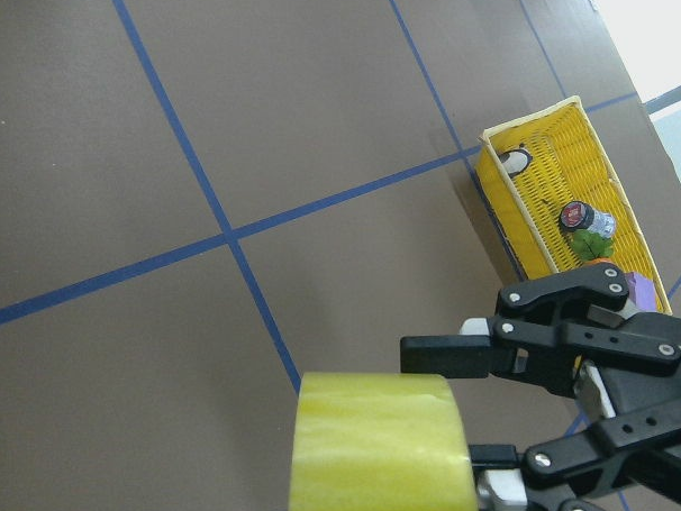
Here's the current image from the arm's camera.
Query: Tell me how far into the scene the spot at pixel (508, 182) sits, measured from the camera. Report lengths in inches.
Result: approximately 26.1 in
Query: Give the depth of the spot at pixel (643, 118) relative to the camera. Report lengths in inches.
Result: approximately 48.5 in
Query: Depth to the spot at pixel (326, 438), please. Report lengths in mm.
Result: approximately 153 mm
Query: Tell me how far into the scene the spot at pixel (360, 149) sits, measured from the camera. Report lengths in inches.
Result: approximately 23.7 in
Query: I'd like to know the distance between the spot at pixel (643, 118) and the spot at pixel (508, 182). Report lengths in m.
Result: approximately 0.795 m
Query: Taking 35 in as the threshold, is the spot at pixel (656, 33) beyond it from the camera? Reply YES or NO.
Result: YES
